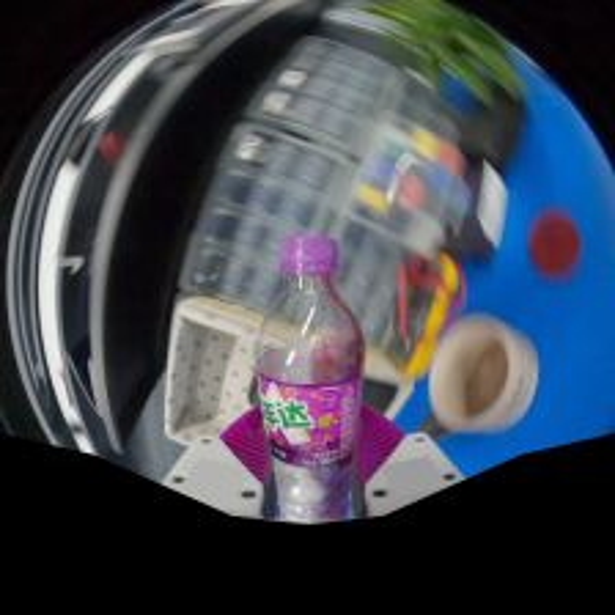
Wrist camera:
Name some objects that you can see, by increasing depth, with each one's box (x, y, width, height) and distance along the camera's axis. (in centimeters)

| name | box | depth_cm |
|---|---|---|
| white mug | [420, 316, 118, 121] | 19.6 |
| white perforated basket | [165, 297, 250, 148] | 35.7 |

